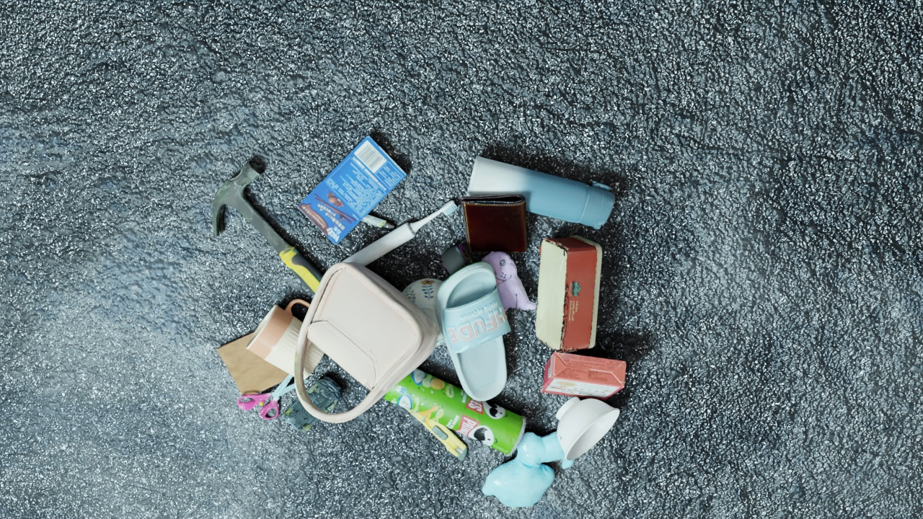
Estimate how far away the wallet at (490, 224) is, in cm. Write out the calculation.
Edges: (464, 223), (526, 223)
Actual size across the view ≈ 9.4 cm
Size in the image = 526 - 464 = 62 px
Focal length ≈ 660 px
Depth = focal length × actual size / size in the image = 660 × 9.4 / 62 = 100.1 cm
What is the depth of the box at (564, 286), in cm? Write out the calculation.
Edges: (573, 235), (565, 351)
Actual size across the view ≈ 17.9 cm
Size in the image = √((573 - 565)² + (351 - 235)²) = 116 px
Depth = focal length × actual size / size in the image = 660 × 17.9 / 116 = 101.8 cm
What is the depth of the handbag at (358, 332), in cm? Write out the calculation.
Edges: (400, 291), (301, 404)
Actual size across the view ≈ 22.7 cm
Size in the image = √((400 - 301)² + (404 - 291)²) = 150 px
Depth = focal length × actual size / size in the image = 660 × 22.7 / 150 = 99.9 cm
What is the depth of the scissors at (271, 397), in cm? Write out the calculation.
Edges: (240, 408), (294, 384)
Actual size across the view ≈ 10.3 cm
Size in the image = √((294 - 240)² + (408 - 384)²) = 59 px
Depth = focal length × actual size / size in the image = 660 × 10.3 / 59 = 115.2 cm
